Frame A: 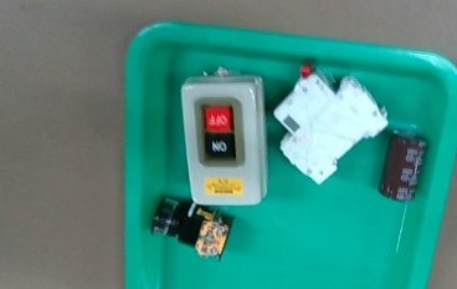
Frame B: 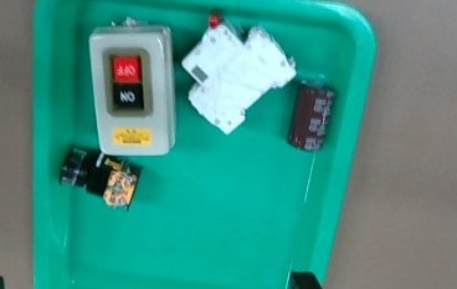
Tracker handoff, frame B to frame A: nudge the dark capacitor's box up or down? Down.
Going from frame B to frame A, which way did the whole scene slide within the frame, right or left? Right.
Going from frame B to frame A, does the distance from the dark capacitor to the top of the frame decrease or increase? Increase.
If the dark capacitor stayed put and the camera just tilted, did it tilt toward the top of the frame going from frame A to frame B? No.
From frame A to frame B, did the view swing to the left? No.
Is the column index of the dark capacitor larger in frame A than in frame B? Yes.
